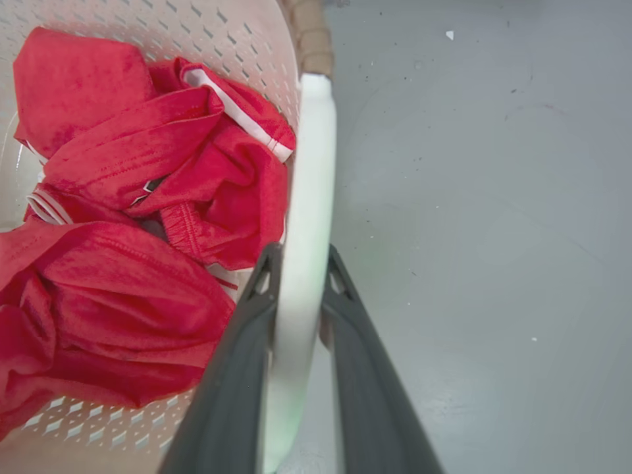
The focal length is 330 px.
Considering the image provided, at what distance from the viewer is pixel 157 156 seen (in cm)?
20.0

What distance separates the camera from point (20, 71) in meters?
0.18

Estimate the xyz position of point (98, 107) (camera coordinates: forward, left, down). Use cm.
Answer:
(19.0, 13.5, -8.0)

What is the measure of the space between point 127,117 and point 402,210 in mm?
198

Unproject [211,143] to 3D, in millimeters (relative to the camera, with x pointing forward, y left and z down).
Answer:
(218, 72, -64)

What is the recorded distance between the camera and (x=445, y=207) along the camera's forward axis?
24.9 cm

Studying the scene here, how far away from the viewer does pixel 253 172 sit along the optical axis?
0.741 ft

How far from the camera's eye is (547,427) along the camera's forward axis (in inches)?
9.88

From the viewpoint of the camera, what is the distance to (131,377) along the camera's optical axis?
188 mm

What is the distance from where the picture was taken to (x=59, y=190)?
197 millimetres

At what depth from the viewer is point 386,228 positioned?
0.25 m

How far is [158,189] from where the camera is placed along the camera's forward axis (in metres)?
0.20

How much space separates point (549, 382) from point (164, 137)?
322 mm

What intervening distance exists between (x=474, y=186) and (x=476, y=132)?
0.04 meters

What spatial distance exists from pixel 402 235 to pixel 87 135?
8.86 inches

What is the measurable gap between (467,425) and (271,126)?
0.27m

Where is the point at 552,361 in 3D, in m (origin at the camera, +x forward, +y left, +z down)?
(0.248, -0.174, 0.092)

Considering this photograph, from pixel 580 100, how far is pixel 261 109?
226mm
